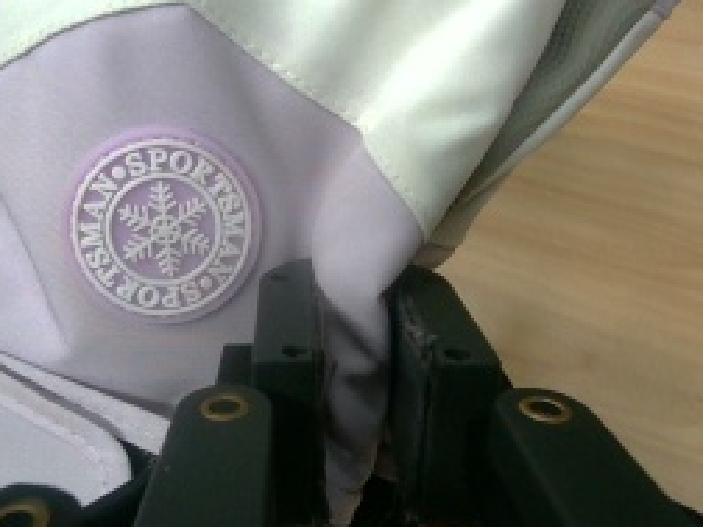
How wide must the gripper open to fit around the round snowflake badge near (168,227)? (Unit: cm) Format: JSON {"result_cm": 2.8}
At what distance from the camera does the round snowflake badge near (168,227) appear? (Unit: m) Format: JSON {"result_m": 0.089}
